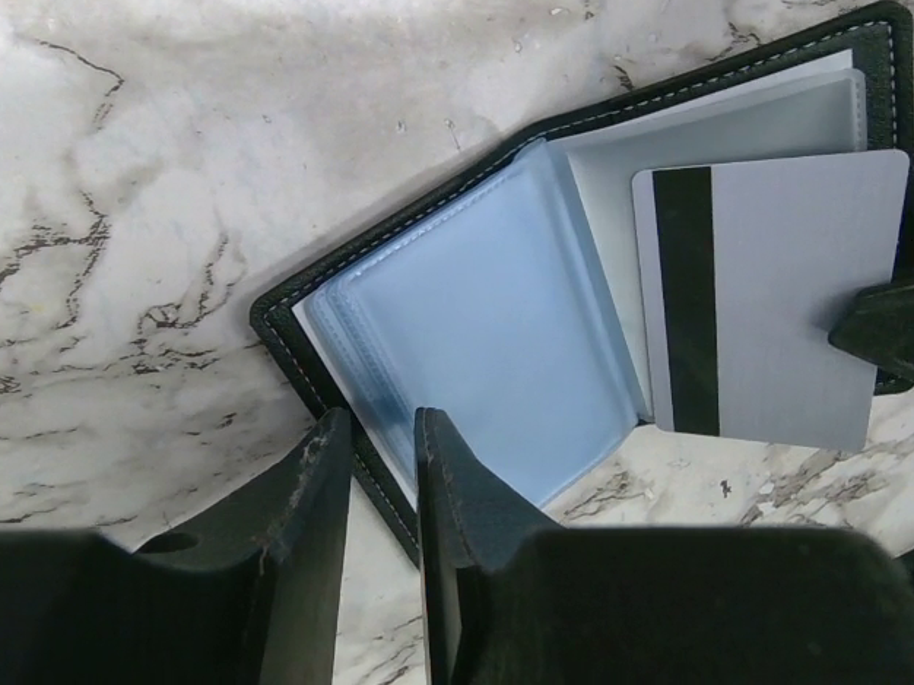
jaw tip to the greyish credit card at (765, 235) distance (m)	0.099
